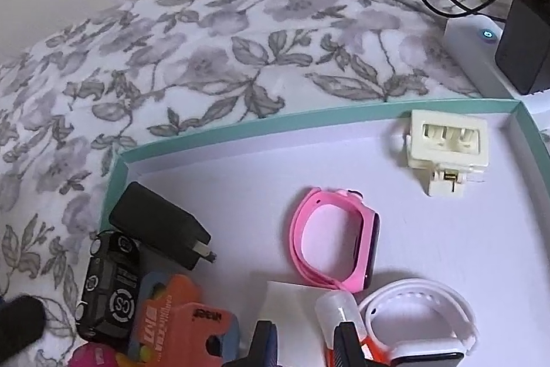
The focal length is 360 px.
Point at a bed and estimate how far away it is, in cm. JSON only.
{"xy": [189, 59], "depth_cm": 30.4}
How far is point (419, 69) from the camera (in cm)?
26.2
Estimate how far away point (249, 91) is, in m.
0.270
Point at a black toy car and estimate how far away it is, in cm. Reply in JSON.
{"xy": [112, 288], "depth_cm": 18.3}
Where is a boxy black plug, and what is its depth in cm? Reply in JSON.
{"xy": [159, 223], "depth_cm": 19.3}
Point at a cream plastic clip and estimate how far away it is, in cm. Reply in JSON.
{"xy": [450, 141], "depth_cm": 20.3}
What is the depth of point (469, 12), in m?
0.253
